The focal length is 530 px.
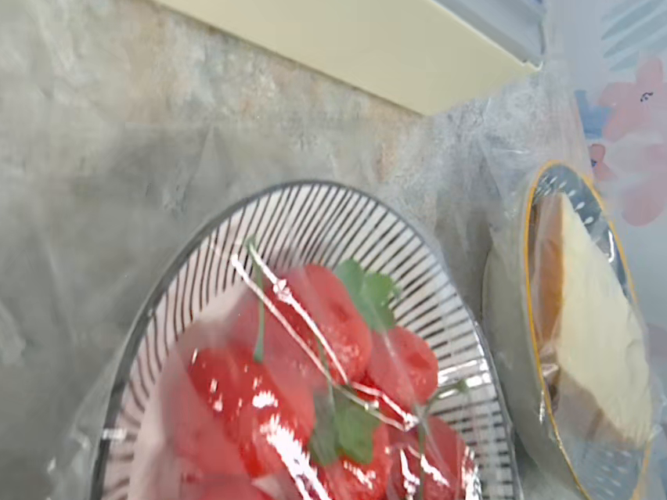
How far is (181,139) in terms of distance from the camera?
7.30 inches

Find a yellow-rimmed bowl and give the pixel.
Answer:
[602, 488]

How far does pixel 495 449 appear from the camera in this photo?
24.3 cm

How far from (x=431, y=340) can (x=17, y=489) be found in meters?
0.168

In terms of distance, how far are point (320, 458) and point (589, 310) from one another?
0.853 ft

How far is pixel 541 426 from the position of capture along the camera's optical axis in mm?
307

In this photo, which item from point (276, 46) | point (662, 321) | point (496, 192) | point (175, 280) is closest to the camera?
point (175, 280)

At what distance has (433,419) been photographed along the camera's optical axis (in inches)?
8.06

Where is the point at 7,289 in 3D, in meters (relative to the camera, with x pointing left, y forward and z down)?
(0.086, 0.122, 0.009)

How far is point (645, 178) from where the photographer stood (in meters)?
0.638

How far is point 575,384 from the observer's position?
12.86 inches

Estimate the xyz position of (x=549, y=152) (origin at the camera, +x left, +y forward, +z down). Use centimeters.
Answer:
(-16.2, 51.2, -7.0)

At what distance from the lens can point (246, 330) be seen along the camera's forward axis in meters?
0.146

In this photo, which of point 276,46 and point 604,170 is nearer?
point 276,46

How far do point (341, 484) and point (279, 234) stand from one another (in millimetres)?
72

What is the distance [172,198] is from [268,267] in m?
0.045

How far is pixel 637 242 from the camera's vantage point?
25.41 inches

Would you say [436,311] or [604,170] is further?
[604,170]
